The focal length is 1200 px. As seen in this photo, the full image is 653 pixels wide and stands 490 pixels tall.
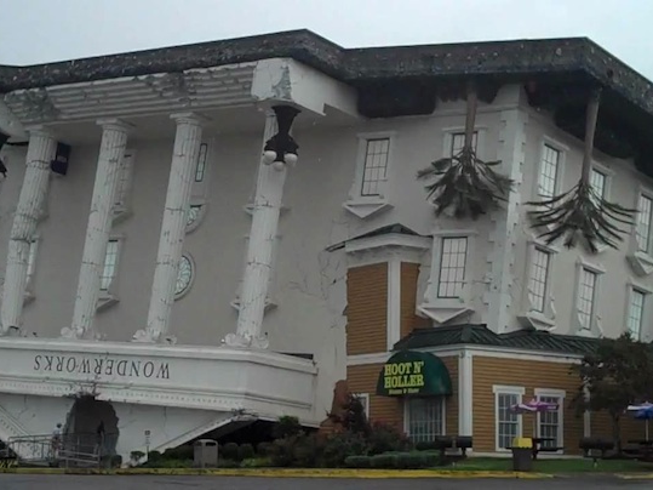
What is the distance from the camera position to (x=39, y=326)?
46.0 metres

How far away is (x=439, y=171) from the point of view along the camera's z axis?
122 feet

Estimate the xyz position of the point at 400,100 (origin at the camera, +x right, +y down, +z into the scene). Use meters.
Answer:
(2.38, -4.67, 38.72)

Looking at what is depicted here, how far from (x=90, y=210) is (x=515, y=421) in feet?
58.1

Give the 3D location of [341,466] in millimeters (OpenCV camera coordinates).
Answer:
(374, 5694, 30898)

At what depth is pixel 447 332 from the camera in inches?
1402

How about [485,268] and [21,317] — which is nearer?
[485,268]

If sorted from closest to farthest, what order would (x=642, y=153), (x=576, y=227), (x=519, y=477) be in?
(x=519, y=477) → (x=576, y=227) → (x=642, y=153)

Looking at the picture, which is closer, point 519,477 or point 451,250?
point 519,477

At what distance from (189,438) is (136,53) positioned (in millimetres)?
13148

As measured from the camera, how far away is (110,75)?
40.3 metres

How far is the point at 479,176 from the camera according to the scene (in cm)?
3625

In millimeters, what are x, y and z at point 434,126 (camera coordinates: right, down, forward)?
(3480, -3813, 38766)

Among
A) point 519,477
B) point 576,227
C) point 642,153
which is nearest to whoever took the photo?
point 519,477

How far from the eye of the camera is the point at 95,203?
4122 cm

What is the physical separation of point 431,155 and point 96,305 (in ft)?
41.8

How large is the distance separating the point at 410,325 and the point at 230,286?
733cm

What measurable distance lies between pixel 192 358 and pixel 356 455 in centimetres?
762

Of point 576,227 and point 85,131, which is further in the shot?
point 85,131

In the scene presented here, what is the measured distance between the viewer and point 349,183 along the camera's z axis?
40.0 meters

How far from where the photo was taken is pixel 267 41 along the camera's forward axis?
37.7 m

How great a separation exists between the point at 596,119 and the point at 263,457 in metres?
15.3

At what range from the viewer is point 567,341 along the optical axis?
37.5m
